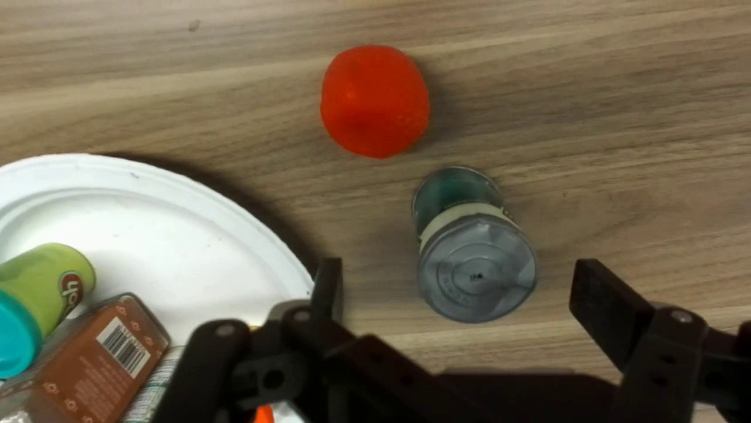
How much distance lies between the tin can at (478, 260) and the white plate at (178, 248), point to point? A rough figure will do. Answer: 0.16 m
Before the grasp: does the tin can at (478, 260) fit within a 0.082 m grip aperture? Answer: Yep
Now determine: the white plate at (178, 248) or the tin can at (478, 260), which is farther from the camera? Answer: The white plate
